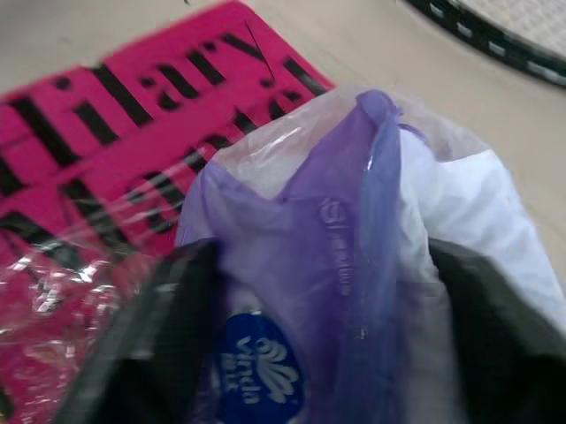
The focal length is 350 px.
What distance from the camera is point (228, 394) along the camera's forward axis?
84mm

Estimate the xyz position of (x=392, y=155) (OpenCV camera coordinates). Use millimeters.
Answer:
(26, -13, 79)

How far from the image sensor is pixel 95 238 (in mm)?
110

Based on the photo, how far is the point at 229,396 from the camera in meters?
0.08

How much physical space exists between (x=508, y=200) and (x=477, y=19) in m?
0.22

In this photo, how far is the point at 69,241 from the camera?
0.357 feet

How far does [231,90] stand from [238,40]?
31mm

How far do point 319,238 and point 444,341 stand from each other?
1.41 inches

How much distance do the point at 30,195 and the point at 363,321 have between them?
11.0 centimetres

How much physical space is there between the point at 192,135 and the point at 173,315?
83 mm

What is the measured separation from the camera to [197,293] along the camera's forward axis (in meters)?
0.08

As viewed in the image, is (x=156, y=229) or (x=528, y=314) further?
(x=156, y=229)

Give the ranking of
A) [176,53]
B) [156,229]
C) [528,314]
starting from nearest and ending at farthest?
1. [528,314]
2. [156,229]
3. [176,53]

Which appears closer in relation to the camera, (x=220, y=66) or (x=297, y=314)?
(x=297, y=314)

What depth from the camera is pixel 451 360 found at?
77 mm

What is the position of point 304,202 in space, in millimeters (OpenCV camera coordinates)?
(6, -2, 87)

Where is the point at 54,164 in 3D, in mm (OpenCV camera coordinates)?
(-77, -17, 119)

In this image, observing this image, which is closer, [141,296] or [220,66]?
[141,296]

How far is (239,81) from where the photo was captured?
0.15 metres

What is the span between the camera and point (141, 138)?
12.9 centimetres

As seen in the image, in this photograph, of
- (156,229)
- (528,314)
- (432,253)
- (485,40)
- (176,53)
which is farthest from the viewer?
(485,40)

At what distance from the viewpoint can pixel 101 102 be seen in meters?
0.13
